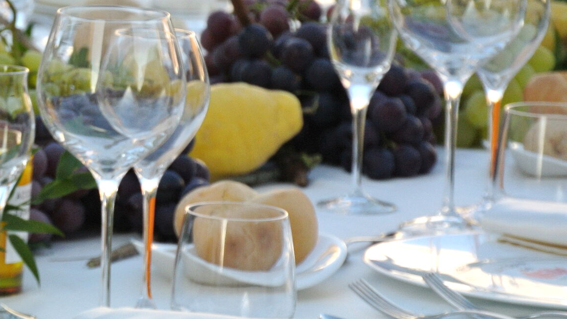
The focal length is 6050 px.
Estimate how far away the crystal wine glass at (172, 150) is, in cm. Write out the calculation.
Edge pixels: (203, 63), (138, 303)
Physical size ≈ 17.0 cm
Size in pixels = √((203 − 138)² + (303 − 63)²) = 249 px
Distance = focal length × physical size / size in pixels = 6050 × 17.0 / 249 = 413.1 cm
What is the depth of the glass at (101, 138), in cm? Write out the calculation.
Edge pixels: (109, 7), (109, 305)
Physical size ≈ 20.0 cm
Size in pixels = 305 − 7 = 298 px
Distance = focal length × physical size / size in pixels = 6050 × 20.0 / 298 = 406.0 cm
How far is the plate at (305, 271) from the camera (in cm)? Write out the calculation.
Edge pixels: (137, 251), (347, 248)
Physical size ≈ 14.8 cm
Size in pixels = √((347 − 137)² + (251 − 248)²) = 210 px
Distance = focal length × physical size / size in pixels = 6050 × 14.8 / 210 = 426.4 cm
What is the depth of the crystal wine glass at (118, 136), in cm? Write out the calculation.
Edge pixels: (109, 6), (109, 305)
Physical size ≈ 20.1 cm
Size in pixels = 305 − 6 = 299 px
Distance = focal length × physical size / size in pixels = 6050 × 20.1 / 299 = 406.7 cm
